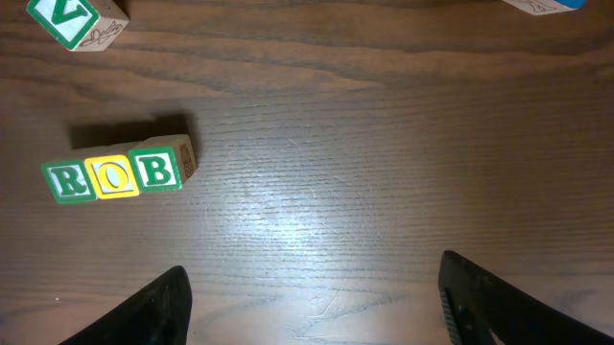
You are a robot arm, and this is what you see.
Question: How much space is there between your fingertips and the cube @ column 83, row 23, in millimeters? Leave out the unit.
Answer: 183

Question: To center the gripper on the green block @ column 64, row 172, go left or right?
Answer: left

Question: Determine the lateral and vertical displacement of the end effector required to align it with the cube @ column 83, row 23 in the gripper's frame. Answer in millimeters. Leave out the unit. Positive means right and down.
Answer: (-122, -75)

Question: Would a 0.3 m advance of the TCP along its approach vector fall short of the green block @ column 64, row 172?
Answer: No

